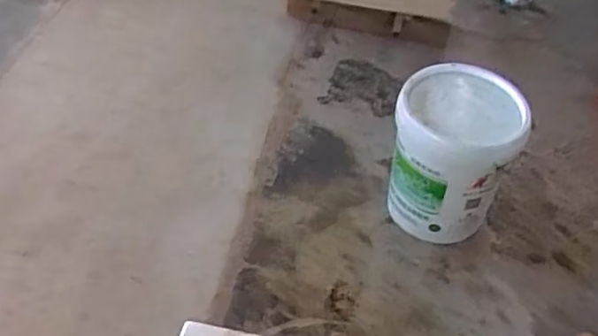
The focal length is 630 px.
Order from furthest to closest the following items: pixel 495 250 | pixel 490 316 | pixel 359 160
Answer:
pixel 359 160, pixel 495 250, pixel 490 316

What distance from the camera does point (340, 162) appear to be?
1.785m

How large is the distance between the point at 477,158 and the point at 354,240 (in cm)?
35.2

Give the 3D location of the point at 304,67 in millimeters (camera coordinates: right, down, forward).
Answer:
(18, -311, 1947)

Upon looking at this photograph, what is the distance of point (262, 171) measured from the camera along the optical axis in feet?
5.444

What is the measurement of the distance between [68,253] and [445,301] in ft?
2.882

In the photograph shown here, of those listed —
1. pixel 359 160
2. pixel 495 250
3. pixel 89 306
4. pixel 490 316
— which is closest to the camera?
pixel 89 306

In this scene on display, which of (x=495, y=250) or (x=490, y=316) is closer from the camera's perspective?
(x=490, y=316)

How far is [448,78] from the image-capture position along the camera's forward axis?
4.964ft

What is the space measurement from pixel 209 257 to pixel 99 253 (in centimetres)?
25.0

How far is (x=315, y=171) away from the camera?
1740 millimetres

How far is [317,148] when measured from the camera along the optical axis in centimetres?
177.9

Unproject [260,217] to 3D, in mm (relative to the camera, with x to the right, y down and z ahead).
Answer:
(-93, 119, 1524)

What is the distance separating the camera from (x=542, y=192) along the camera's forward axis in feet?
5.948

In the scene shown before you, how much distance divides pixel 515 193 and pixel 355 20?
0.773 m

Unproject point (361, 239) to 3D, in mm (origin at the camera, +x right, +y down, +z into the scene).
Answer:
(152, 174, 1537)

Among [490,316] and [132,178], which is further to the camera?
[132,178]

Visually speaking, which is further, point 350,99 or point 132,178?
point 350,99

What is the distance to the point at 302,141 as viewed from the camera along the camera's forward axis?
178.2 centimetres

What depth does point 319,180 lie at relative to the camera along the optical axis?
1.735 m

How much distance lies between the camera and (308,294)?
143.6 cm

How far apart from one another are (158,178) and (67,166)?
23.5 cm

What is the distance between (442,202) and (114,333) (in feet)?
2.540
